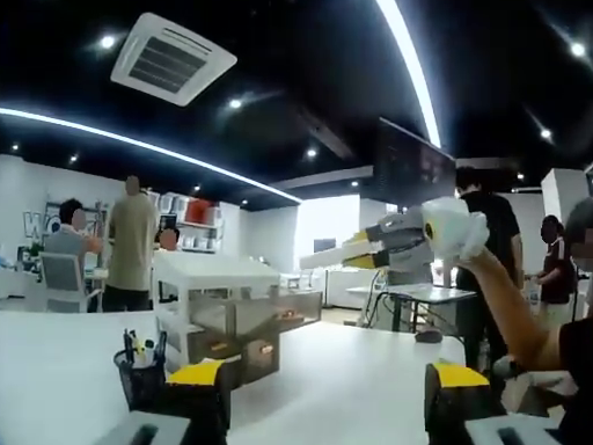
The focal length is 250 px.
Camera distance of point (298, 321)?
37 centimeters

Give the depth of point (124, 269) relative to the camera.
139 centimeters

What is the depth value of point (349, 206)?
532 centimeters

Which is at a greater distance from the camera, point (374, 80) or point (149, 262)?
Point (374, 80)

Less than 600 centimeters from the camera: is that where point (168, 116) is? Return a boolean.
True

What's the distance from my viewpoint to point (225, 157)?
423 centimeters

